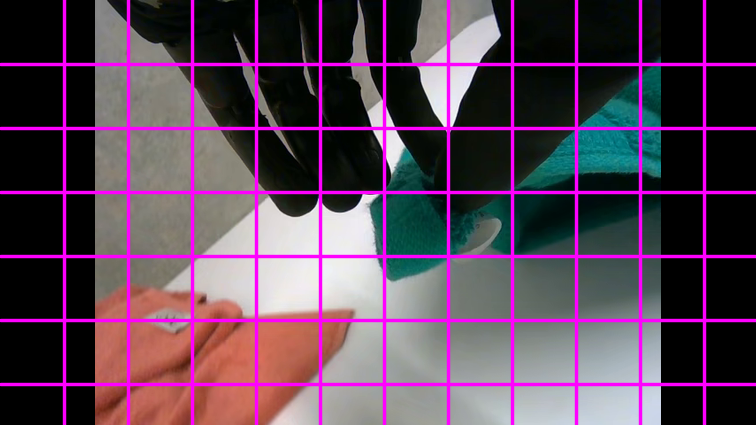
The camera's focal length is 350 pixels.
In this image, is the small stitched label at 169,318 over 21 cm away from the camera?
Yep.
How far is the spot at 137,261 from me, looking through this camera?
Around 58.5 cm.
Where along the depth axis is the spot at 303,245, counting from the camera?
Around 48.7 cm.
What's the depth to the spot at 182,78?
Around 57.3 cm.
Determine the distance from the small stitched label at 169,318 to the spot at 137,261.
Around 24.7 cm.
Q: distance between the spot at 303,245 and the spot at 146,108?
Around 34.8 cm.
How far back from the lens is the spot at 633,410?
Around 19.0 cm.
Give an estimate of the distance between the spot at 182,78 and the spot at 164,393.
Around 48.3 cm.
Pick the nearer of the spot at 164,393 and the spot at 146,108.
The spot at 164,393.
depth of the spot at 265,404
Around 29.3 cm.
